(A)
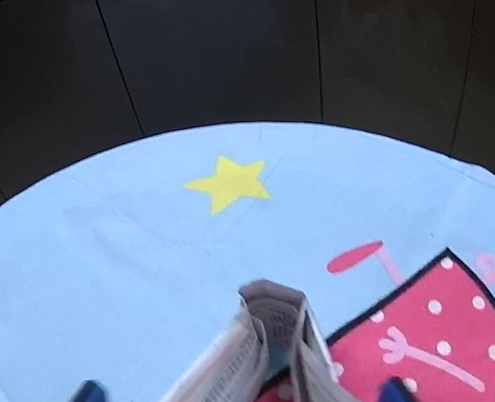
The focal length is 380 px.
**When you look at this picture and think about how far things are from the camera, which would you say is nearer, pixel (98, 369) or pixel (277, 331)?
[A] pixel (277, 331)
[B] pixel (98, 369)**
A

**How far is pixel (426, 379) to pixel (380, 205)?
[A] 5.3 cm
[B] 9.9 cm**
B

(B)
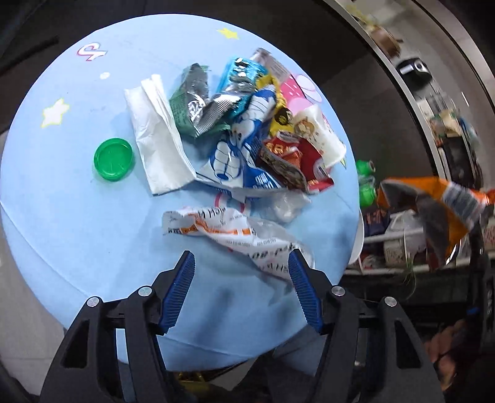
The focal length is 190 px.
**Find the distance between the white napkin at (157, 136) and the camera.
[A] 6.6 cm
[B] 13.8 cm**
B

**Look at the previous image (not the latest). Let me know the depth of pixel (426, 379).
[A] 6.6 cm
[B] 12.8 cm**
B

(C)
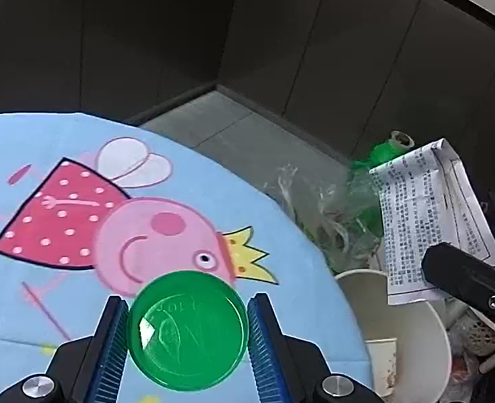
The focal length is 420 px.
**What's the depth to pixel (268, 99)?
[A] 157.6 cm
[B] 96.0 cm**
A

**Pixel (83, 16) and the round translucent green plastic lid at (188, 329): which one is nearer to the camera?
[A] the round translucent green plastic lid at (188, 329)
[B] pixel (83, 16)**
A

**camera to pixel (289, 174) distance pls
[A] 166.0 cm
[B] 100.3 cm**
B

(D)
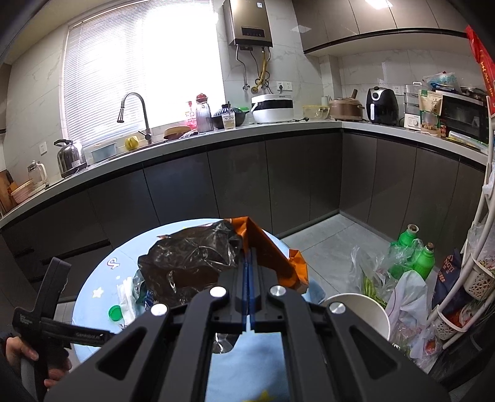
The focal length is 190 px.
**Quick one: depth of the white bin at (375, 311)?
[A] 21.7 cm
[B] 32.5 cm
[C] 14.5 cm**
B

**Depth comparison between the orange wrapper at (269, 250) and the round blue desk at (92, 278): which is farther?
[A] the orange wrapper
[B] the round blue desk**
B

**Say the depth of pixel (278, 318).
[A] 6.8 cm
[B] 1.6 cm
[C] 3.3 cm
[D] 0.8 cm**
A

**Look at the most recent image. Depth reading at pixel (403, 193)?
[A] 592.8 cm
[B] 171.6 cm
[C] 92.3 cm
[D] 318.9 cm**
C

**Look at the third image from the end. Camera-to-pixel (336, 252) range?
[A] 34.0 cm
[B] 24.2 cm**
B

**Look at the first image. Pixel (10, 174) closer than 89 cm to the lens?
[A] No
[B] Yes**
B

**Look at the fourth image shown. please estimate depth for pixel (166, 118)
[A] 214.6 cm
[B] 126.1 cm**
B

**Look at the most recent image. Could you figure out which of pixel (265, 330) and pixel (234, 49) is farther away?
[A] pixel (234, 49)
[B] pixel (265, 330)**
A

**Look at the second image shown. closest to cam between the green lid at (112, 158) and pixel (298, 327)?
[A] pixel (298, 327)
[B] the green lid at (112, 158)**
B

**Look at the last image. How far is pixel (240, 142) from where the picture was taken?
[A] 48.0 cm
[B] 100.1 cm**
B

